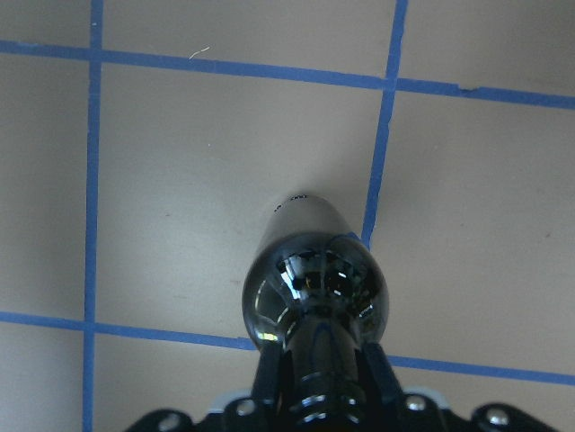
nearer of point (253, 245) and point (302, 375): Point (302, 375).
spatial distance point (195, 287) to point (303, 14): 9.7 inches.
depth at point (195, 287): 14.7 inches.
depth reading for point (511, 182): 13.6 inches.
